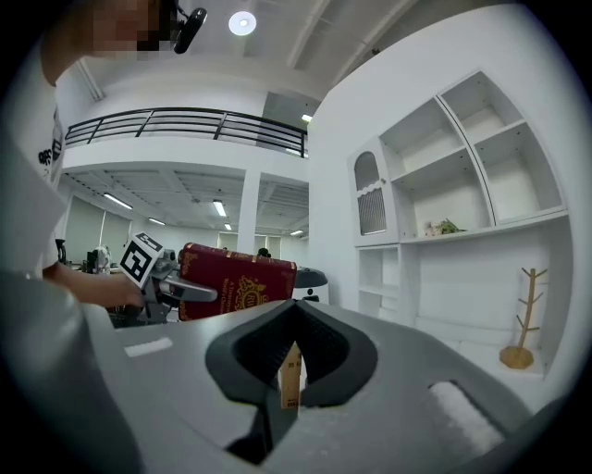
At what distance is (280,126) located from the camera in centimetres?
213.7

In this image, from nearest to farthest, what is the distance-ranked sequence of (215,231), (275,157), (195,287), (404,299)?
(195,287)
(404,299)
(275,157)
(215,231)

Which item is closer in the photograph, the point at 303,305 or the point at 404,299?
the point at 303,305

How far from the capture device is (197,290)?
0.21 metres

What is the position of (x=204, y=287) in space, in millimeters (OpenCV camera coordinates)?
(-167, 96, 220)

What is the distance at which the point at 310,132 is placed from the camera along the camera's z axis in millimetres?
2069

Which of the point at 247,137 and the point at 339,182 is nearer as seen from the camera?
the point at 339,182

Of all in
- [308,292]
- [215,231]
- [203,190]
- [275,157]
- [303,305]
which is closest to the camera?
[303,305]

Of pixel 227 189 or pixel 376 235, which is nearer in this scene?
pixel 376 235

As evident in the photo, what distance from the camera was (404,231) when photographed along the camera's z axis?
586 mm

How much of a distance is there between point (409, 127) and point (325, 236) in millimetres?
1227

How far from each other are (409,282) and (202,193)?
3.51 metres

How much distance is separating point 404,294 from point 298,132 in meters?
2.84

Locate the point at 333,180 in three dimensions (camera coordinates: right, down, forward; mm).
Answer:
(401, -594, 1444)

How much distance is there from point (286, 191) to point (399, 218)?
231.2 centimetres

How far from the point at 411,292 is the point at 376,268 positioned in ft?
0.95

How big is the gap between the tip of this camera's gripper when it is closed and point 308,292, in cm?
101.7

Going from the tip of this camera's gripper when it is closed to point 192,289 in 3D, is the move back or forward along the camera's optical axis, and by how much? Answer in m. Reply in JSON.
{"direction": "forward", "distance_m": 0.096}

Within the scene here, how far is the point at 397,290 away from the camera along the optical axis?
654 mm

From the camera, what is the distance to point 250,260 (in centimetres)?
25.4

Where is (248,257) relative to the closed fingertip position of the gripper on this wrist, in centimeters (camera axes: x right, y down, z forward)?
(-8.5, -0.9, 15.0)

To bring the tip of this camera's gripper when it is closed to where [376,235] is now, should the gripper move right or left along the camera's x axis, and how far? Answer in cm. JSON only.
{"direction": "right", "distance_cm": 42.0}

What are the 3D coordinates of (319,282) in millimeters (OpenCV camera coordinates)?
(188, 395, 1105)

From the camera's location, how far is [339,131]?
52.43 inches

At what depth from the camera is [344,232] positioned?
1.26 meters

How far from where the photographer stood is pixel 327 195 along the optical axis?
1538 millimetres

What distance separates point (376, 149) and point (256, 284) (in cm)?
89.6
